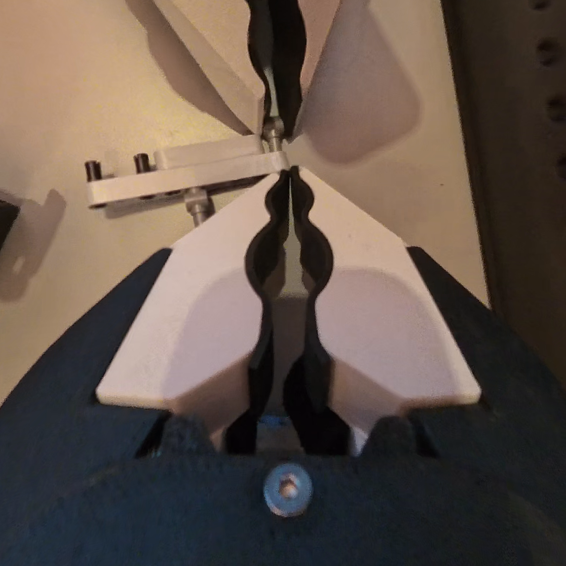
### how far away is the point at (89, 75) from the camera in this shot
13.9 cm

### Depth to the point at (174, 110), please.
14.4 cm

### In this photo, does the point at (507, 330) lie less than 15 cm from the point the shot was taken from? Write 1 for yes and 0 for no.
1

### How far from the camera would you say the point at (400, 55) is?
14.7 cm

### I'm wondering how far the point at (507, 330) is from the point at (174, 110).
13.1 cm

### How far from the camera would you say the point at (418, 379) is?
7.0 cm

